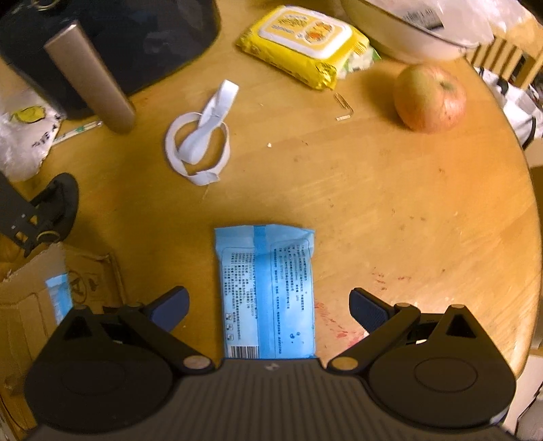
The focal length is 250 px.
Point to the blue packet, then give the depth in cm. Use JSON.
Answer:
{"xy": [268, 292], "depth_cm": 18.8}

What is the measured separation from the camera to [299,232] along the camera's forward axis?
0.651 ft

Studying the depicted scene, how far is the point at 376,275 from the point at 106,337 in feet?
0.66

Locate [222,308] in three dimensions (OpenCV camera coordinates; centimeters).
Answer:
(-3.7, 6.3, 18.9)

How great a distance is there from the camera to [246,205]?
0.710ft

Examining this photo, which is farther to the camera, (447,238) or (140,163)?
(140,163)

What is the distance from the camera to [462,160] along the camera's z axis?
215mm

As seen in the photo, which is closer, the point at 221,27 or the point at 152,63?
the point at 152,63

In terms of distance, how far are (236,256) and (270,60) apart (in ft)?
0.69

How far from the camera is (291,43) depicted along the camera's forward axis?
206 millimetres

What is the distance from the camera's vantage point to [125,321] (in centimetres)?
7.3

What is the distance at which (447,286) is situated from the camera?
194 millimetres

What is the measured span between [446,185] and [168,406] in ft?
0.91

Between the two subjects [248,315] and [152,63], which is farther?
[152,63]

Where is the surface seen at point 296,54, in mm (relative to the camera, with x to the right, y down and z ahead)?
(27, -174, 209)

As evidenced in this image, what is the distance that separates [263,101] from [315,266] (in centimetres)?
17.0

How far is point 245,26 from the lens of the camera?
26.3 centimetres

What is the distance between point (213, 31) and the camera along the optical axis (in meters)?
0.23
